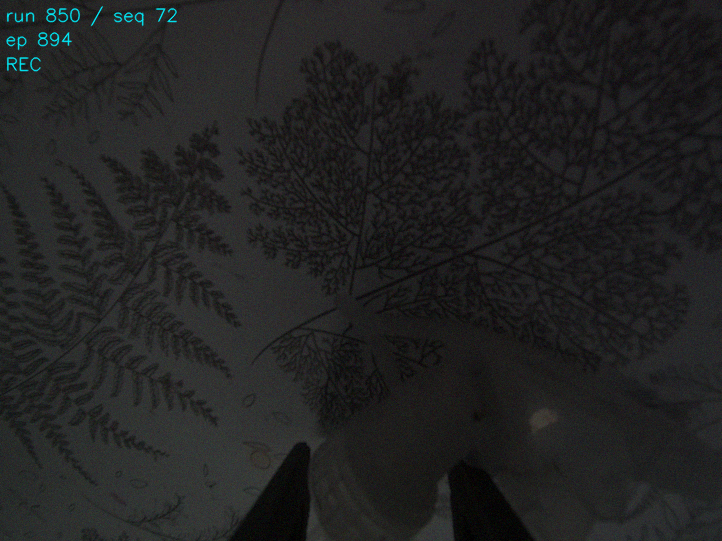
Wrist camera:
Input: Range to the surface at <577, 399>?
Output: 0.075 meters
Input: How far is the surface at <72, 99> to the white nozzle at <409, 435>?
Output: 0.127 meters
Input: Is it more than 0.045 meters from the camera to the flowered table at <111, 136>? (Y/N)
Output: Y
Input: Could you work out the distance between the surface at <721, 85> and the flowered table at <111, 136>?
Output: 0.148 meters
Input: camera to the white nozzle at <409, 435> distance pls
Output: 0.075 meters
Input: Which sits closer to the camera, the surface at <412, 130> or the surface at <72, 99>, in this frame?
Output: the surface at <412, 130>
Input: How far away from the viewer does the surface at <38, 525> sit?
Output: 0.152 meters
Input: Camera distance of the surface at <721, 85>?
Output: 0.061 meters
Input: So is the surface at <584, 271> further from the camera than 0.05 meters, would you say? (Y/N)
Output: Y
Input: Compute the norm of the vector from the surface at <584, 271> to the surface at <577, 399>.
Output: 0.029 meters
